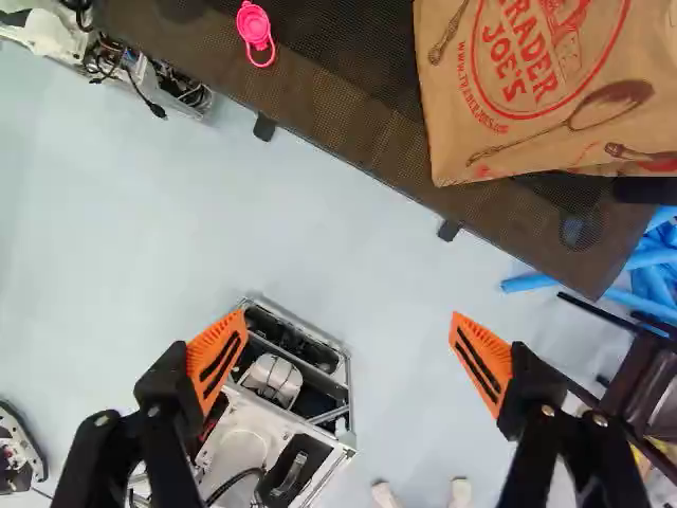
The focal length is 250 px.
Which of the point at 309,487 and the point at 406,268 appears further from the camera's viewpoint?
the point at 406,268

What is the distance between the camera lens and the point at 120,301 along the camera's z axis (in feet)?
3.866

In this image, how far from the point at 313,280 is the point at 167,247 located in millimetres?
670

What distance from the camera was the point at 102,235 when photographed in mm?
1111

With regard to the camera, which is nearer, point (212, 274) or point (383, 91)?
point (383, 91)

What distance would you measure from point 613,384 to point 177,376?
139.4 centimetres

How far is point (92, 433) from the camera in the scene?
93 mm

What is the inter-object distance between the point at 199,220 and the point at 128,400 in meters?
1.047

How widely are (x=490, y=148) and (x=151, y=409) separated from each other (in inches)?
17.09

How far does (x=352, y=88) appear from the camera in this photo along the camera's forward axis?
434mm

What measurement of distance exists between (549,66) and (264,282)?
1.136m

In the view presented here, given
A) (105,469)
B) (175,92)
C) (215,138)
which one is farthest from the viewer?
(215,138)

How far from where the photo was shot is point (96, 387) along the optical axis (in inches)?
50.10

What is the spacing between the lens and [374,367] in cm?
130.1

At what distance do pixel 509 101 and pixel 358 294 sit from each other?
97.1cm

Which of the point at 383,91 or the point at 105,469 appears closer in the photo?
the point at 105,469

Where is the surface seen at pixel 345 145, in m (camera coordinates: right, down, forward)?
(-0.004, -0.215, 0.455)

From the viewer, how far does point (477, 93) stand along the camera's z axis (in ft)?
1.168

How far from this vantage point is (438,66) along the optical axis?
0.382m

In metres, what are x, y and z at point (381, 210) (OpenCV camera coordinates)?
(0.149, -0.242, 1.123)

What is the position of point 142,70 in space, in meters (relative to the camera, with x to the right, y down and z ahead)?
(-0.522, -0.493, 0.623)

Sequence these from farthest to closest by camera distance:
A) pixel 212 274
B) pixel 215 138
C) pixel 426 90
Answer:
pixel 212 274 > pixel 215 138 > pixel 426 90

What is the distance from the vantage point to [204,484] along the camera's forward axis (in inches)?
20.83
